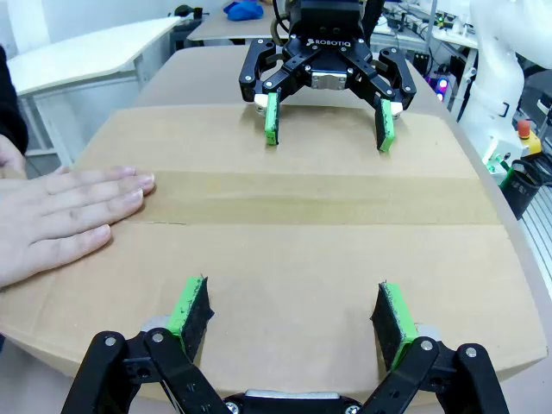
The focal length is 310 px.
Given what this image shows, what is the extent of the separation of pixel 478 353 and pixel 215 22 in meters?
1.785

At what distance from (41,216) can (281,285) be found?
0.537ft

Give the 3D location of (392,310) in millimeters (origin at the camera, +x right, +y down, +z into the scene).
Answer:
(47, 40, 115)

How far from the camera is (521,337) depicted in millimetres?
121

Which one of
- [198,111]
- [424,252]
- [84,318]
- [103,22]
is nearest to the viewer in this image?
[84,318]

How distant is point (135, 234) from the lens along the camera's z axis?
188 millimetres

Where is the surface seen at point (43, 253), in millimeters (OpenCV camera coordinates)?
(-145, 26, 156)

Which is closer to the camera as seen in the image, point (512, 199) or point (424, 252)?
point (424, 252)

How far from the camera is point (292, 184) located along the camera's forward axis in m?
0.215

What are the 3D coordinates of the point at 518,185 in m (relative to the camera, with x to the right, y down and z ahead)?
(0.475, -0.053, 0.483)

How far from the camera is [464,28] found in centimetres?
129.8

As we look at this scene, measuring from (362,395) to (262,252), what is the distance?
0.089 m

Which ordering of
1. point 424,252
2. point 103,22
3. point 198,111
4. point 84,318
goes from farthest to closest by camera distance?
point 103,22 → point 198,111 → point 424,252 → point 84,318

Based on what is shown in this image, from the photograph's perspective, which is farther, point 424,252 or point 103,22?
point 103,22

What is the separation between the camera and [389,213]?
186 mm

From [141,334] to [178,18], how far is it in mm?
1268

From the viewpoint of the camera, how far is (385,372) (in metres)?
0.122

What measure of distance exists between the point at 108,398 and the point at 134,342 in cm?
2.5

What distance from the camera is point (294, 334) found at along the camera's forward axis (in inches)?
5.29

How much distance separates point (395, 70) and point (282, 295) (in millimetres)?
240

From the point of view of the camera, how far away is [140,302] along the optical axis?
14.4cm

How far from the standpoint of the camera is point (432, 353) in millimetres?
88

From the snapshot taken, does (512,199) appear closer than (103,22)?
Yes
